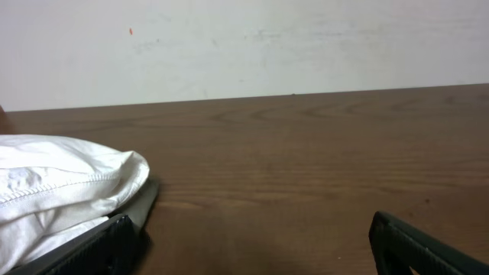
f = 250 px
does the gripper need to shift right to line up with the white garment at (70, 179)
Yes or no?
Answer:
No.
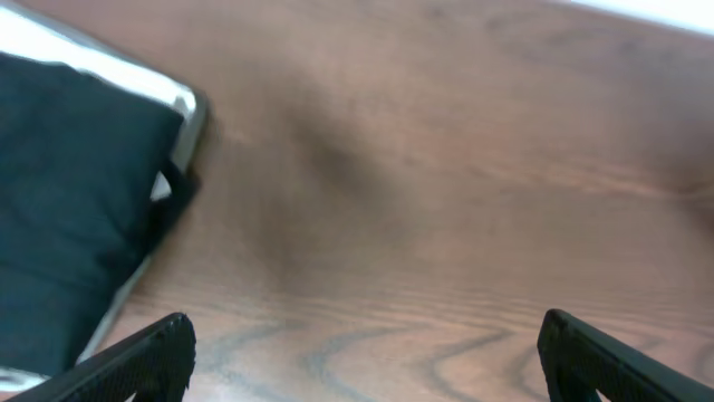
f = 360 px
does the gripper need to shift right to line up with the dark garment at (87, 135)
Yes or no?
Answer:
No.
